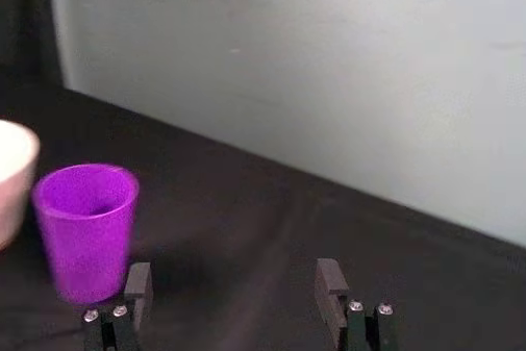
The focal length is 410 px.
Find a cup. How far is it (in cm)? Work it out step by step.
Location: (84, 201)
Edge pixels: (79, 164), (110, 296)
Size in pixels = sqrt((110 - 79)^2 + (296 - 164)^2) = 136 px
Actual size ≈ 10.0 cm
Distance = focal length * actual size / size in pixels = 410 * 10.0 / 136 = 30.1 cm
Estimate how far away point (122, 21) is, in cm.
93.0
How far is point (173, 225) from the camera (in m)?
0.385
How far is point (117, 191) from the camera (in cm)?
30.5
